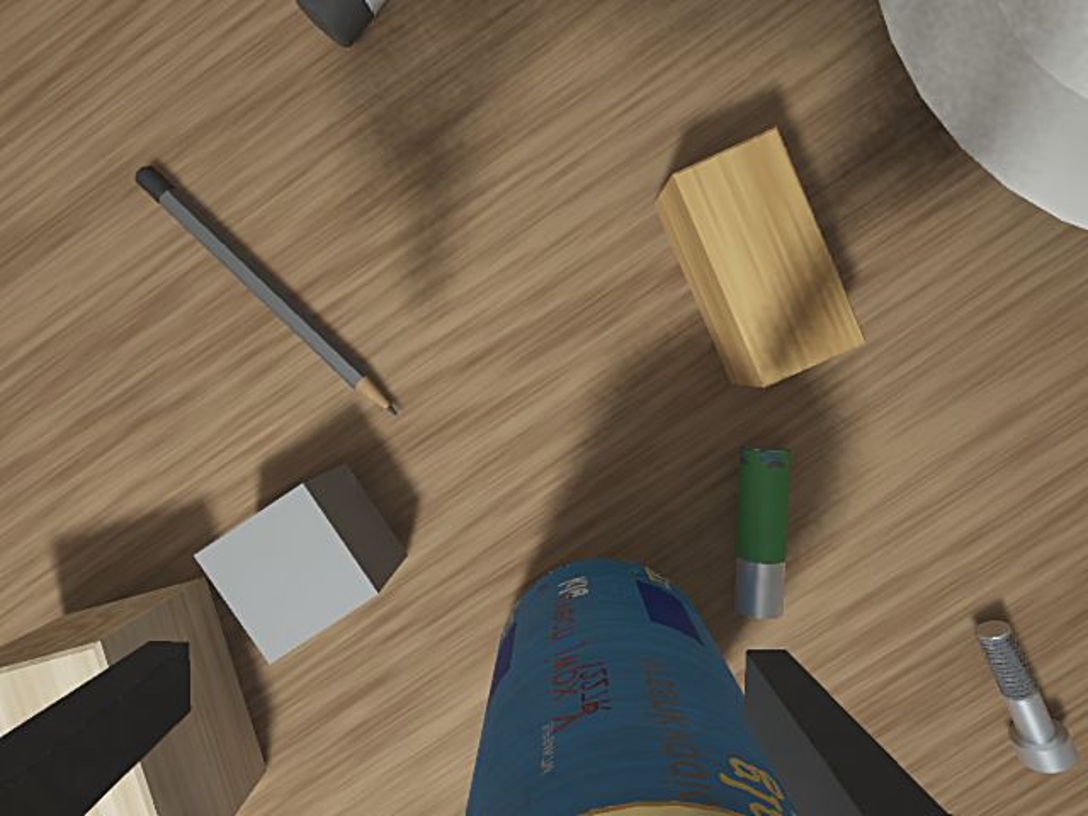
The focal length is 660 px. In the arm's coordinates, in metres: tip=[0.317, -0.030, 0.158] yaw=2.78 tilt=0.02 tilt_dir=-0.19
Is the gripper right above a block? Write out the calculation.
Block: pixel (757, 262)
Going straight down, the gripper lands at: (514, 512)
Error right in the image ≈ 0.063 m
Error up in the image ≈ 0.074 m
Image right, in the arm's axes = (cos(yaw), sin(yaw)) = (cos(2.78), sin(2.78)) = (-0.935, 0.354)
Image up, in the arm's axes = (-sin(yaw), cos(yaw)) = (-0.354, -0.935)
Move = error right * image right + error up * image up = 0.063 * (-0.935, 0.354) + 0.074 * (-0.354, -0.935) = (-0.085, -0.047) m
Goal = tip + move = (0.317, -0.030) + (-0.085, -0.047) = (0.232, -0.077) m
Distance to move = sqrt((-0.085)^2 + (-0.047)^2) = 0.097 m
Lined up (within 0.02 m)? 0.097 >= 0.02, so no
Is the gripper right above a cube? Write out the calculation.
Cube: pixel (303, 561)
Going straight down, the gripper lands at: (514, 512)
Error right in the image ≈ -0.054 m
Error up in the image ≈ -0.005 m
Image right, in the arm's axes = (cos(yaw), sin(yaw)) = (cos(2.78), sin(2.78)) = (-0.935, 0.354)
Image up, in the arm's axes = (-sin(yaw), cos(yaw)) = (-0.354, -0.935)
Move = error right * image right + error up * image up = -0.054 * (-0.935, 0.354) + (-0.005) * (-0.354, -0.935) = (0.052, -0.014) m
Goal = tip + move = (0.317, -0.030) + (0.052, -0.014) = (0.369, -0.044) m
Distance to move = sqrt(0.052^2 + (-0.014)^2) = 0.054 m
Lined up (within 0.02 m)? 0.054 >= 0.02, so no
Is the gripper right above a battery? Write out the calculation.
Battery: pixel (762, 531)
Going straight down, the gripper lands at: (514, 512)
Error right in the image ≈ 0.074 m
Error up in the image ≈ 0.000 m
Image right, in the arm's axes = (cos(yaw), sin(yaw)) = (cos(2.78), sin(2.78)) = (-0.935, 0.354)
Image up, in the arm's axes = (-sin(yaw), cos(yaw)) = (-0.354, -0.935)
Move = error right * image right + error up * image up = 0.074 * (-0.935, 0.354) + 0.000 * (-0.354, -0.935) = (-0.069, 0.026) m
Goal = tip + move = (0.317, -0.030) + (-0.069, 0.026) = (0.248, -0.004) m
Distance to move = sqrt((-0.069)^2 + 0.026^2) = 0.074 m
Lined up (within 0.02 m)? 0.074 >= 0.02, so no
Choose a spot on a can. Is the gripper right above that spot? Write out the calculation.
Can: pixel (616, 708)
Going straight down, the gripper lands at: (514, 512)
Error right in the image ≈ 0.024 m
Error up in the image ≈ -0.012 m
Image right, in the arm's axes = (cos(yaw), sin(yaw)) = (cos(2.78), sin(2.78)) = (-0.935, 0.354)
Image up, in the arm's axes = (-sin(yaw), cos(yaw)) = (-0.354, -0.935)
Move = error right * image right + error up * image up = 0.024 * (-0.935, 0.354) + (-0.012) * (-0.354, -0.935) = (-0.018, 0.020) m
Goal = tip + move = (0.317, -0.030) + (-0.018, 0.020) = (0.299, -0.010) m
Distance to move = sqrt((-0.018)^2 + 0.020^2) = 0.027 m
Lined up (within 0.02 m)? 0.027 >= 0.02, so no
